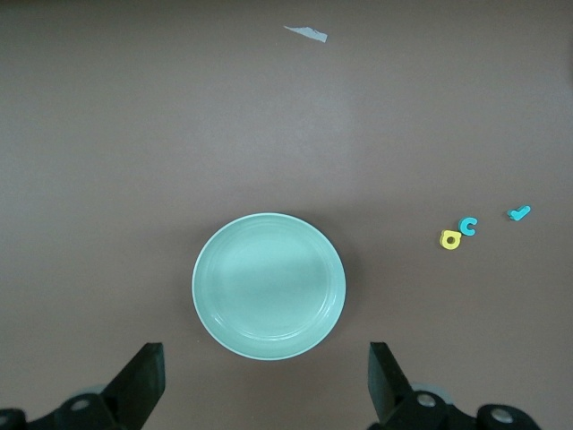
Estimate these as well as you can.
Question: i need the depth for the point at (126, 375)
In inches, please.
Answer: roughly 4.7 in

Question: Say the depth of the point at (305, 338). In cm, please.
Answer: roughly 46.4 cm

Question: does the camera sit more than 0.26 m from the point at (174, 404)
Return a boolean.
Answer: true

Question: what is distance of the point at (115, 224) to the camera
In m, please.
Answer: roughly 0.458 m

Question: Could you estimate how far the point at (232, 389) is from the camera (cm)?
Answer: roughly 49.4 cm

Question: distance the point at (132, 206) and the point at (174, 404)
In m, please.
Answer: roughly 0.289 m

